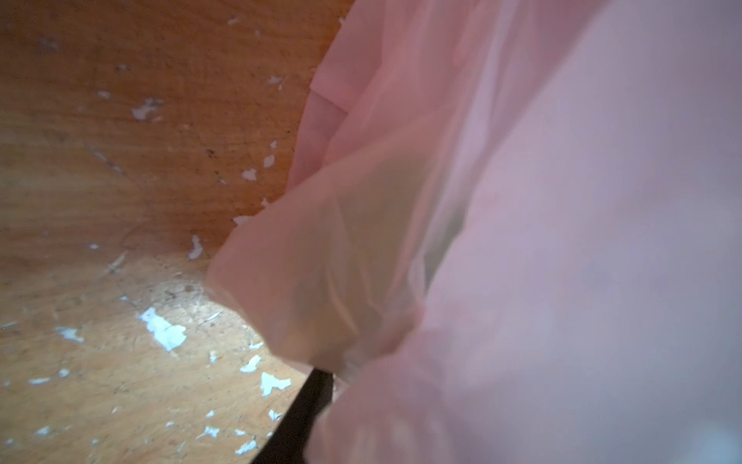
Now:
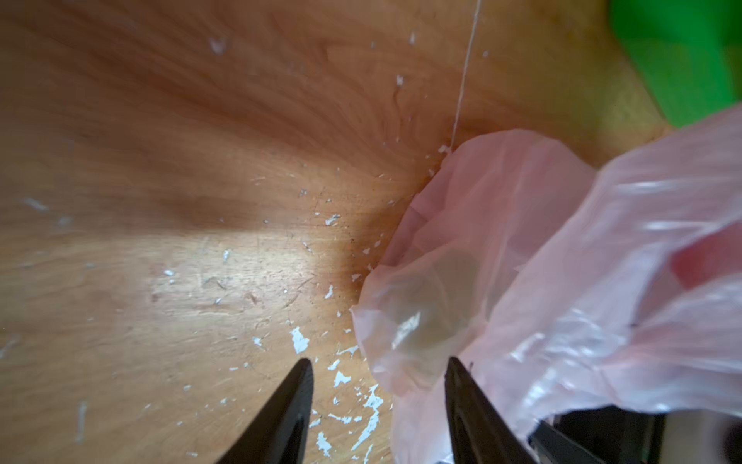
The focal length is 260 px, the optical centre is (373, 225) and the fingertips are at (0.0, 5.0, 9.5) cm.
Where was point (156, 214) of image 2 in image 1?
out of view
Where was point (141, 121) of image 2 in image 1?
out of view
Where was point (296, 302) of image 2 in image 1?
[125, 266]
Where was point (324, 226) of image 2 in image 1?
[133, 123]
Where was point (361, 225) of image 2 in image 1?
[220, 123]
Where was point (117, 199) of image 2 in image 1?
out of view
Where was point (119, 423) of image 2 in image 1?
out of view
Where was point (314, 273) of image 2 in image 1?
[147, 213]
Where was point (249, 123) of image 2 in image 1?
out of view
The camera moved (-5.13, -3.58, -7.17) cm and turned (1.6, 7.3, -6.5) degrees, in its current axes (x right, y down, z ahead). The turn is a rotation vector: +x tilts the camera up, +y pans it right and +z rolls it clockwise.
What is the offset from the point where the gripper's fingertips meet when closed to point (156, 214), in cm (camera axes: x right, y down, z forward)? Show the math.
Same point in image 1: out of view, so can't triangulate
Depth by eye ≈ 10.1 cm
Right of the camera = (x − centre x) × depth ÷ focal length = (156 − 373) × 10.1 ÷ 260 = -8.4 cm
Down from the camera = (y − centre y) × depth ÷ focal length = (214 − 225) × 10.1 ÷ 260 = -0.4 cm
Offset = (right, down, depth) − fingertips = (-8.4, -0.4, 10.1) − (0.0, 5.0, 9.5) = (-8.4, -5.4, 0.6) cm
Between the fingers? no
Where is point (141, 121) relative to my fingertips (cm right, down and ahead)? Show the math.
Same point in image 1: out of view, so can't triangulate
Depth by eye ≈ 9.0 cm
Right of the camera ≈ -8.1 cm
Down from the camera ≈ -3.4 cm
Offset = (right, down, depth) − fingertips = (-8.1, -3.4, 9.0) − (0.0, 5.0, 9.5) = (-8.1, -8.4, -0.5) cm
Between the fingers? no
